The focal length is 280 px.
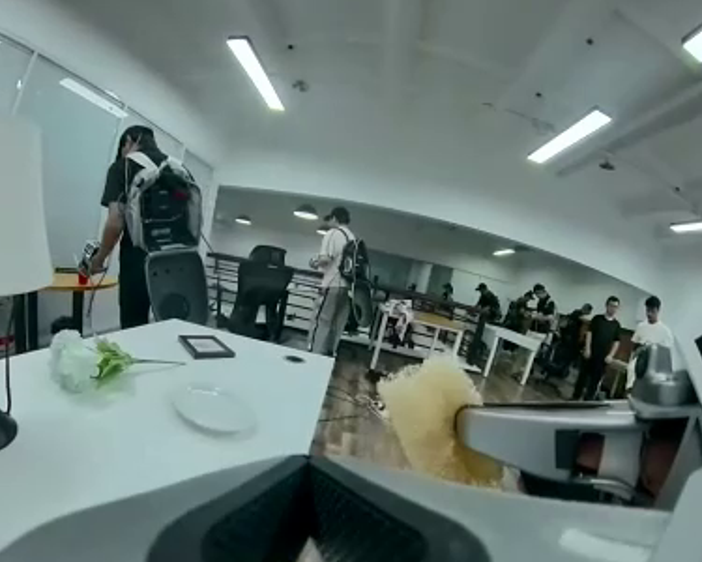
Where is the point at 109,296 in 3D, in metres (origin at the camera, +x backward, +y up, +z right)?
(-2.159, -0.098, -2.340)

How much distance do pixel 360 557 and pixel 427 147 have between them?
3.827m

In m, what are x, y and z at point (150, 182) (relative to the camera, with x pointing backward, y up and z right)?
(-0.984, 0.438, -0.814)

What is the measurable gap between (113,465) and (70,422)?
116 mm

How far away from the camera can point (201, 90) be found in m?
2.859

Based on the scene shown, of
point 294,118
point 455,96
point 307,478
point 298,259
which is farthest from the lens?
point 298,259

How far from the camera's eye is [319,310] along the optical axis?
2.671 meters

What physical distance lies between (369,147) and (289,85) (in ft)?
3.907

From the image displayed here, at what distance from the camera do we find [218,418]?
36.3 centimetres

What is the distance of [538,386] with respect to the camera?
390.8 centimetres

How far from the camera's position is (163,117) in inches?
98.57

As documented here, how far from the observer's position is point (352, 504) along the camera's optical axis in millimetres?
70

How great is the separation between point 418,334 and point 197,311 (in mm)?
2990

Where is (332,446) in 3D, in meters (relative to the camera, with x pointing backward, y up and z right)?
(-1.492, -0.972, -0.086)

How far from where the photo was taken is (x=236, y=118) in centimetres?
350.3

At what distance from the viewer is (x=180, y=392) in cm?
40.4

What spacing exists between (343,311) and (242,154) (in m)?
2.620

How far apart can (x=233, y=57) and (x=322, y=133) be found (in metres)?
1.403

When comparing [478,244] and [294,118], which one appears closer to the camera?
[294,118]

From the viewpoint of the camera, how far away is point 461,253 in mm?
4521

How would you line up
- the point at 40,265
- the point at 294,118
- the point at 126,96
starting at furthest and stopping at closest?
the point at 294,118 > the point at 126,96 > the point at 40,265

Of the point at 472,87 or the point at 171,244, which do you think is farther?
the point at 472,87

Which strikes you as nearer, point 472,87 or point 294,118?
point 472,87
